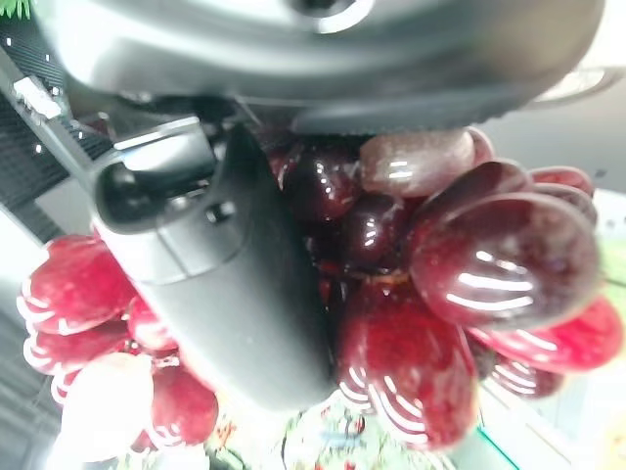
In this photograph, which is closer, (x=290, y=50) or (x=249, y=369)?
(x=290, y=50)

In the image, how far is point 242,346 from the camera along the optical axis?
0.213 ft

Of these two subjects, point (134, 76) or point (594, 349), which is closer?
point (134, 76)

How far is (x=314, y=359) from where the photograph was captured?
7.5cm

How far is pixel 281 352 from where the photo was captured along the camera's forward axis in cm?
6.9

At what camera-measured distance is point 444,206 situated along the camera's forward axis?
0.07 m

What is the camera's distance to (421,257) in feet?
0.22

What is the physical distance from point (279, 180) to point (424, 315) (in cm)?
5.0

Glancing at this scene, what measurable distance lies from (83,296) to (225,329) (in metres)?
0.05

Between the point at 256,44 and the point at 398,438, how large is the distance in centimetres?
8.6

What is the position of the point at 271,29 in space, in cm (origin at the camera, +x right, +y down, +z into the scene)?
(-0.6, -2.9, 3.9)

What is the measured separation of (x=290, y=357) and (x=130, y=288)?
53 mm

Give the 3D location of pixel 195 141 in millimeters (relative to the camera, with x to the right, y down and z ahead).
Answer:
(-22, -19, 54)

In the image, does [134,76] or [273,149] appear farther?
[273,149]

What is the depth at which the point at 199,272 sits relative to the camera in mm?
55

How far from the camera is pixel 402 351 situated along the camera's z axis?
0.07 metres

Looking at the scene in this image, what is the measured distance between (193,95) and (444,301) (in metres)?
0.06

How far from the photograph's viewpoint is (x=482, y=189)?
0.216 ft

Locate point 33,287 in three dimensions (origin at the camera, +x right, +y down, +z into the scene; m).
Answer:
(-0.075, 0.012, 0.078)

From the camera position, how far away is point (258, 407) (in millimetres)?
78

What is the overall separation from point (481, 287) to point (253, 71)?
5.7 centimetres
